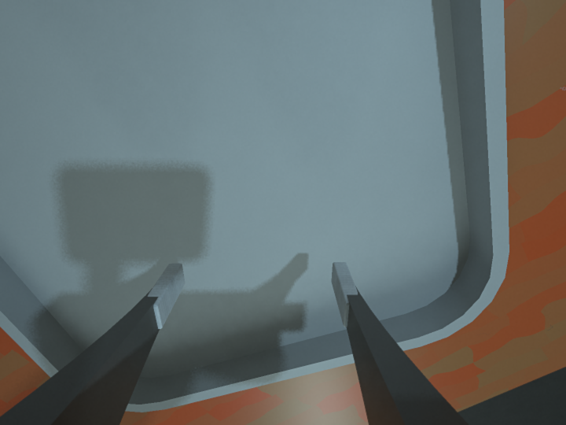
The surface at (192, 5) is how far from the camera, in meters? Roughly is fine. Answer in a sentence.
From where the picture was taken, the surface at (192, 5) is about 0.11 meters away.
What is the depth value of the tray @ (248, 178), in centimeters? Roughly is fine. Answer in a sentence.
From where the picture was taken, the tray @ (248, 178) is about 13 centimeters away.
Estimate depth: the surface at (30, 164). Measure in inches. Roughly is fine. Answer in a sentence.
From where the picture was taken, the surface at (30, 164) is about 5 inches away.
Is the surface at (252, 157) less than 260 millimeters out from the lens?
Yes
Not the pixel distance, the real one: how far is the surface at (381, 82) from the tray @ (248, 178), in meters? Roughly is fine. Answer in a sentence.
The surface at (381, 82) and the tray @ (248, 178) sit about 0.07 meters from each other.
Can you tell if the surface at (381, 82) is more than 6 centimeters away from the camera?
Yes
